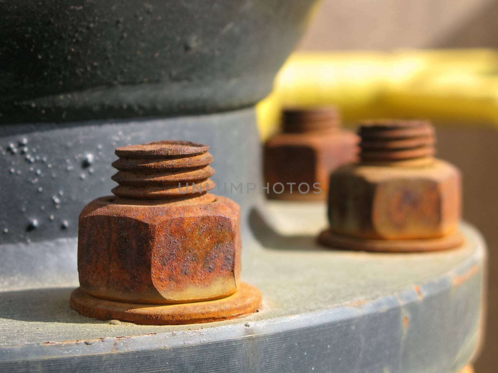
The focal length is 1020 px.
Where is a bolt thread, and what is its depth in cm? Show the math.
Position in the image: (163, 170)
Edges: (112, 175), (212, 168)
Size in the image = sqrt((212 - 112)^2 + (175 - 168)^2) = 100 px
Real size ≈ 2.0 cm
Distance = focal length * real size / size in the image = 1020 * 2.0 / 100 = 20.4 cm
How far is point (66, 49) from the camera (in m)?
0.225
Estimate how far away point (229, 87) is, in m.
0.258
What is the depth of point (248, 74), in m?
0.264
